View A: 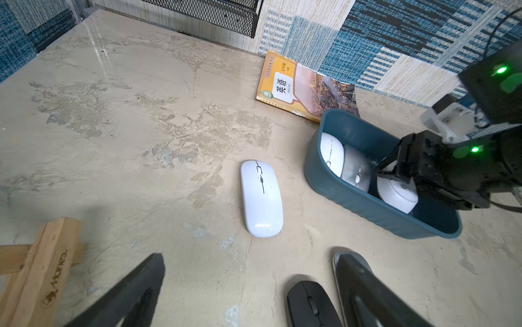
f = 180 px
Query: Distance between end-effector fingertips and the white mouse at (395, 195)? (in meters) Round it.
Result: 0.30 m
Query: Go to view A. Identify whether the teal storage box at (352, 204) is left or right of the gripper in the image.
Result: right
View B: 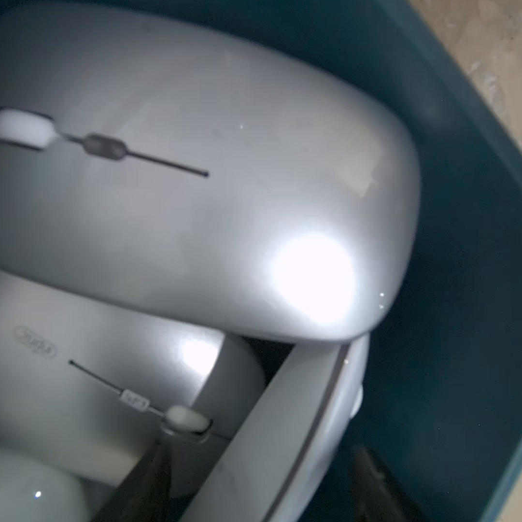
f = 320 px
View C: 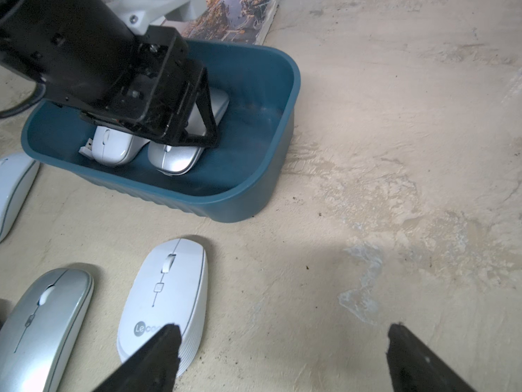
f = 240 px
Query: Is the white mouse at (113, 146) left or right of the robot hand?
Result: left
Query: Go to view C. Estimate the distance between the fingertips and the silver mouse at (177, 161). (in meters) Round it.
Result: 0.21 m
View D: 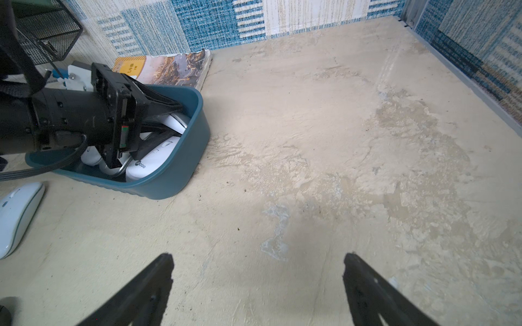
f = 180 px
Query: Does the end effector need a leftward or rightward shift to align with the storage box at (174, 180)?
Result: left
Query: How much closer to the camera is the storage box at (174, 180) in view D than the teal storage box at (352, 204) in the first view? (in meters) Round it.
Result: 0.05 m
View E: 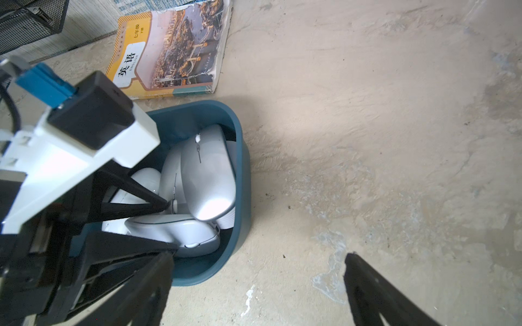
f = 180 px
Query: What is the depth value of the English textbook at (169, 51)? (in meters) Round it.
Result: 0.33 m
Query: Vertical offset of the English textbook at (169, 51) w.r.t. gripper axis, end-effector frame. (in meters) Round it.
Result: up by 0.11 m
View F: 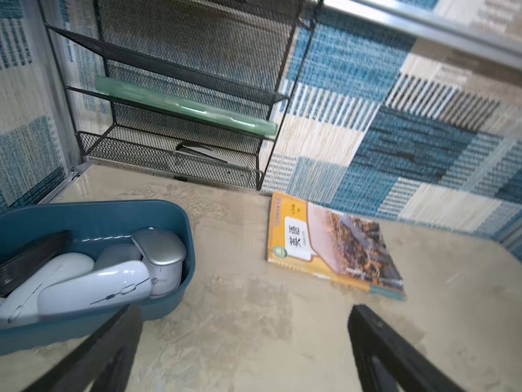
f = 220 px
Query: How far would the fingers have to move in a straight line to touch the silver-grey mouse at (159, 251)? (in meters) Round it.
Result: 0.24 m
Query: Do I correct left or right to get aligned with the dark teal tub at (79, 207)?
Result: left
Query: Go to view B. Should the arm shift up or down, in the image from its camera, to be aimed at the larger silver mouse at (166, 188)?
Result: up
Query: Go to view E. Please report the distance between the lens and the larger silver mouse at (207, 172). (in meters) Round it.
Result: 0.19 m
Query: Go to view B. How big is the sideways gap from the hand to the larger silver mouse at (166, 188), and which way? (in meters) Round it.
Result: left by 0.02 m
